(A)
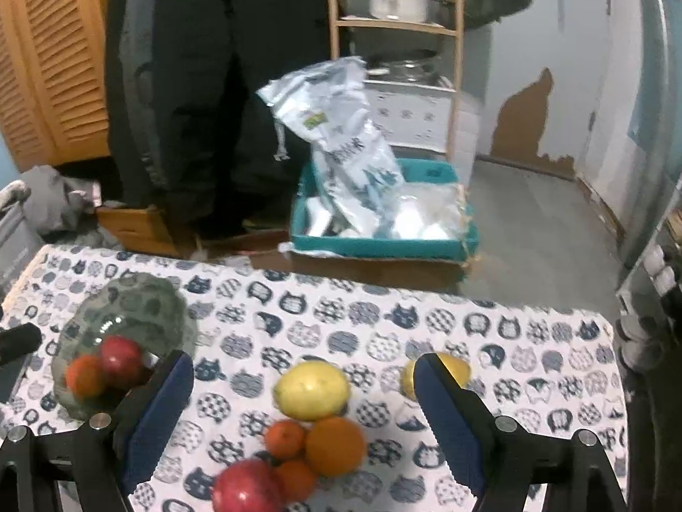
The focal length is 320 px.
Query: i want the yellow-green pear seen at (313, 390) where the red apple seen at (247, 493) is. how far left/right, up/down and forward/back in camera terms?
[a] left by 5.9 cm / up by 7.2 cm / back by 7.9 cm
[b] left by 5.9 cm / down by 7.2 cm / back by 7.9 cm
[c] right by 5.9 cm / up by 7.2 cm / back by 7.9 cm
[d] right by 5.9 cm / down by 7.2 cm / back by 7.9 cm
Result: [b] left by 5.9 cm / down by 7.2 cm / back by 7.9 cm
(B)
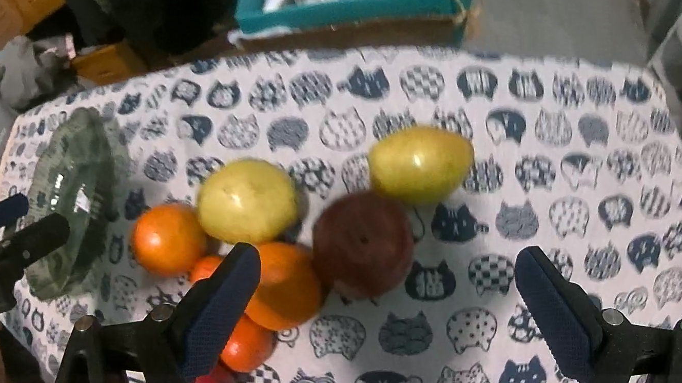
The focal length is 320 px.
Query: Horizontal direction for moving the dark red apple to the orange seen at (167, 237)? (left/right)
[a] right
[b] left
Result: [b] left
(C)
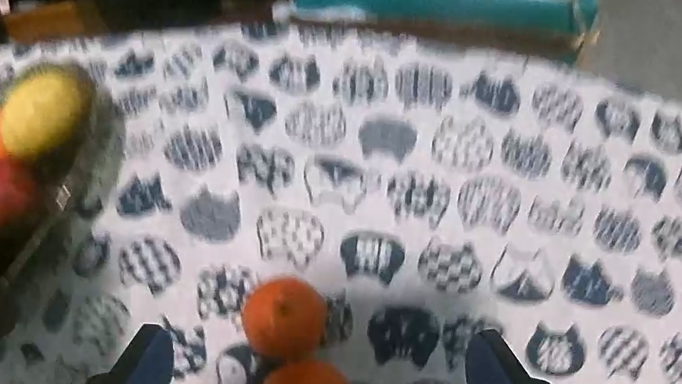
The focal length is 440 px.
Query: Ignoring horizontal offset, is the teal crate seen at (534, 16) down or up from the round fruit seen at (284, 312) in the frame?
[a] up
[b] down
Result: [a] up
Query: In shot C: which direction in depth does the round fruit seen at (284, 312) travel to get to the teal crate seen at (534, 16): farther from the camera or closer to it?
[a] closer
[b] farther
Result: [b] farther
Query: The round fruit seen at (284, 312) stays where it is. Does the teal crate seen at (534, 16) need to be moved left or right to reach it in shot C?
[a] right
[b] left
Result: [b] left
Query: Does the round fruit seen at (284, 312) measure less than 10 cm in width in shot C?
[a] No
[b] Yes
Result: [b] Yes
